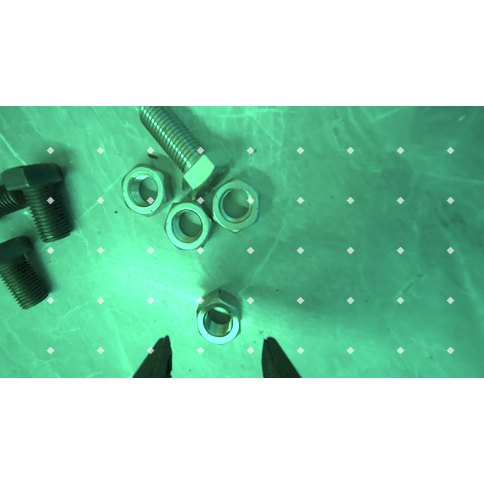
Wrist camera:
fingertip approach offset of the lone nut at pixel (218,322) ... 2.9 cm
